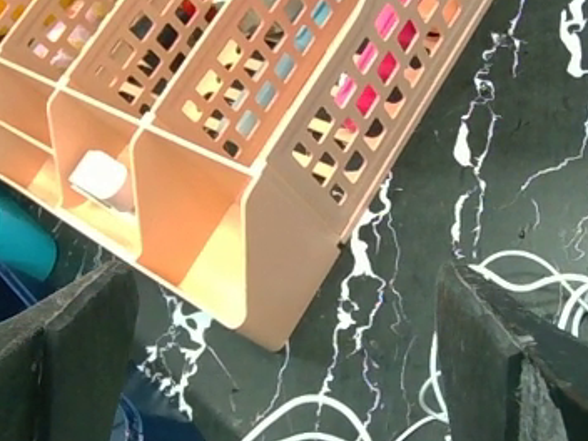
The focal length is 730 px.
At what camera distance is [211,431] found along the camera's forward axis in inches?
14.82

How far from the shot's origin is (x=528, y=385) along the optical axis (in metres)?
0.086

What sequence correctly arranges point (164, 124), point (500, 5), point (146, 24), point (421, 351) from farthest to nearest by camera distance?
point (146, 24), point (500, 5), point (164, 124), point (421, 351)

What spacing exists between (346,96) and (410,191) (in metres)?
0.060

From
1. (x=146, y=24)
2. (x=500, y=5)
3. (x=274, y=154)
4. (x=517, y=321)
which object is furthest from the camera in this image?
(x=146, y=24)

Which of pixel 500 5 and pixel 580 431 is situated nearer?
pixel 580 431

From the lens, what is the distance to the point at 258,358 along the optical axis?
38.2 cm

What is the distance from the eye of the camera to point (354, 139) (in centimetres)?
36.4

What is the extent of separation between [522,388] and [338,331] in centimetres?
28.0

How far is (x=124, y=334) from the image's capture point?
0.461 feet

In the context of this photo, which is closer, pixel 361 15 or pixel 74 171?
pixel 361 15

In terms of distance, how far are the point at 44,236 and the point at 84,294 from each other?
384 millimetres

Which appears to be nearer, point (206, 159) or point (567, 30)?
point (206, 159)

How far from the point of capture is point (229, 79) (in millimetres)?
393

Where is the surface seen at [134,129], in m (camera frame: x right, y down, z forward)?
(-0.086, -0.049, 0.394)

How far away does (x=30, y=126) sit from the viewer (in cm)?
49.3

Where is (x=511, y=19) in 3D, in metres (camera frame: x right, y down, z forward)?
(0.122, -0.113, 0.398)

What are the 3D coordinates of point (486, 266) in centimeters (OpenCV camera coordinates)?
(9.2, 2.2, 34.5)

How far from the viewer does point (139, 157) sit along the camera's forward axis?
0.366 m

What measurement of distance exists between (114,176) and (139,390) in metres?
0.118

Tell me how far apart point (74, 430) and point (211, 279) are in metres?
0.300

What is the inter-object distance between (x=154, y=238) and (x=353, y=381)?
0.430 ft

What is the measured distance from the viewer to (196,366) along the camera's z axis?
15.64 inches
